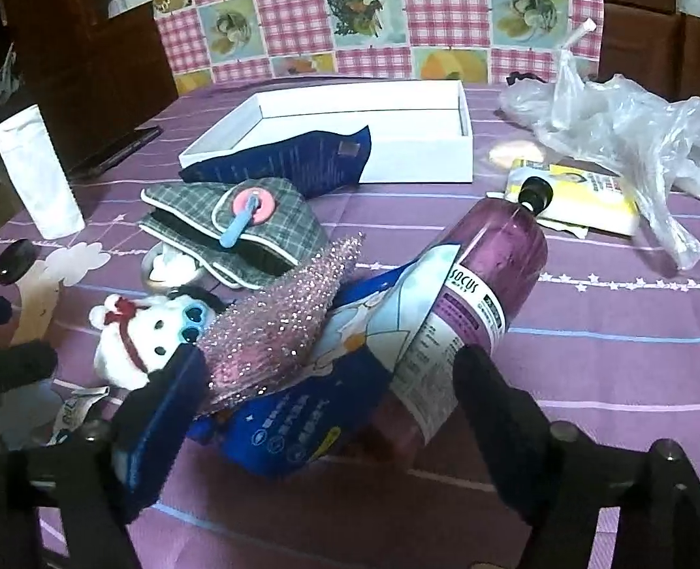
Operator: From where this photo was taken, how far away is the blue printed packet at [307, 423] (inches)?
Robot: 4.1 in
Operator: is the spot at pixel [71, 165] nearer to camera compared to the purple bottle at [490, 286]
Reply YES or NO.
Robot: NO
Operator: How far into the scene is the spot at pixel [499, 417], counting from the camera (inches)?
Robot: 3.3 in
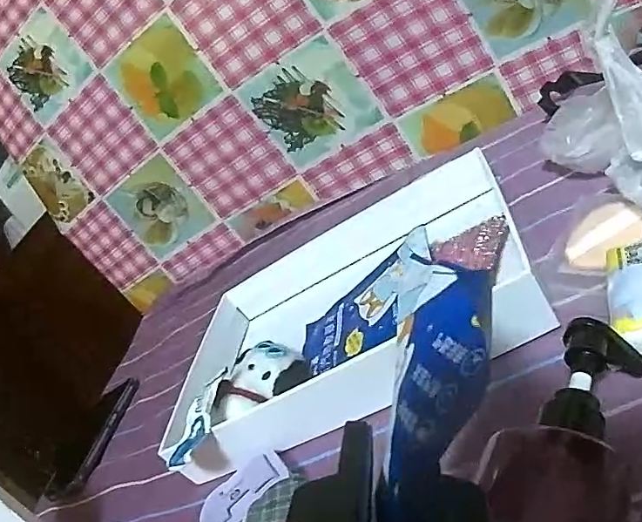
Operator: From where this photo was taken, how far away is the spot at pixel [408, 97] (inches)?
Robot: 21.0 in
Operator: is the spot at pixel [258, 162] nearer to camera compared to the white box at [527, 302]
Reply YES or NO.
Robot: NO
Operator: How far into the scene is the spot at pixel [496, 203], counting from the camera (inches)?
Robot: 15.5 in
